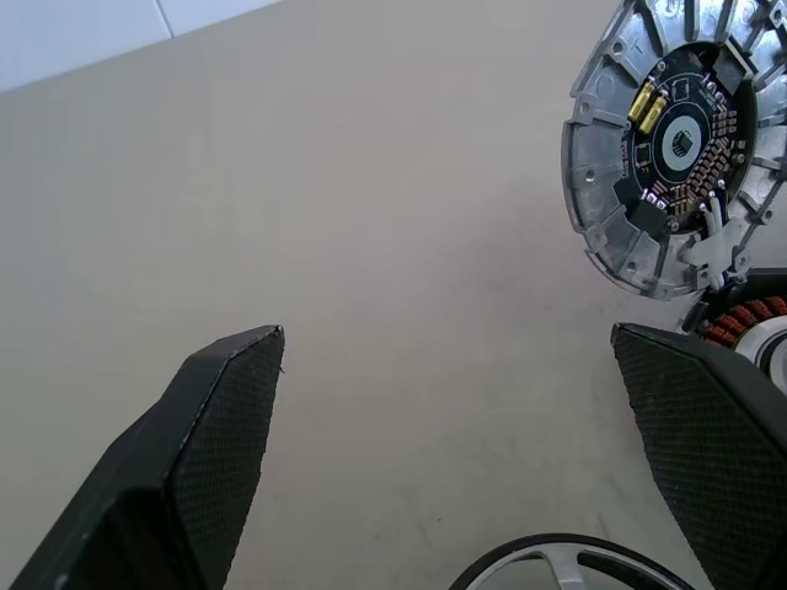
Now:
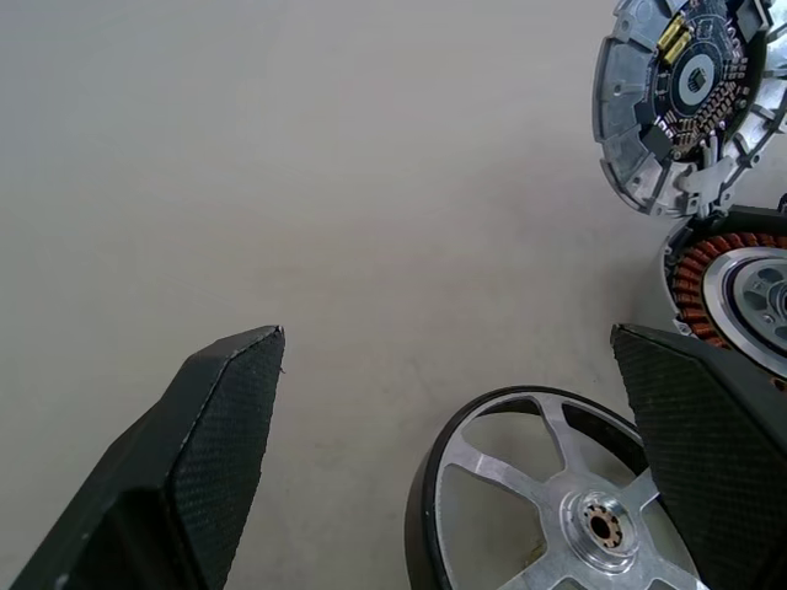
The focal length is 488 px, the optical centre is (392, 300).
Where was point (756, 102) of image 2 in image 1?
[756, 154]
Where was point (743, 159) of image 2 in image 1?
[753, 216]
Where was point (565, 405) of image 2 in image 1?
[581, 555]
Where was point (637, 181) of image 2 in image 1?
[632, 266]
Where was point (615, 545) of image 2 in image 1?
out of view
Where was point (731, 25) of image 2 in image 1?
[709, 80]
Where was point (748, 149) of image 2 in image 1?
[756, 205]
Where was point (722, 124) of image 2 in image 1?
[721, 183]
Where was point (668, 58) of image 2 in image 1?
[644, 128]
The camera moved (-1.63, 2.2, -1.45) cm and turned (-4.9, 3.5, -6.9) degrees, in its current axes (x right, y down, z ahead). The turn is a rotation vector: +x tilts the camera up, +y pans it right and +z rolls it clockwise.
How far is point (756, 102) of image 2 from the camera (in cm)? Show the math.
In image 1: (756, 154)
Lens distortion: too large to triangulate
Depth by eye ≈ 14.7 cm
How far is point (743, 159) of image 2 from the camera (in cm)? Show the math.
In image 1: (753, 216)
Lens distortion: small
With the camera's turn undone = (753, 216) rotated by (4.9, -3.5, 6.9) degrees = (723, 218)
Shift in y = 218 − 159 = 59 px
Pixels from centre = 218 − 300 = -82 px
Depth = (focal length × move down − pixels from centre × move ahead) ÷ shift = (488 × 2.2 − (-82) × (-1.45)) ÷ 59 = (1073.6 − 118.9) ÷ 59 = 954.7 ÷ 59 = 16.2 cm
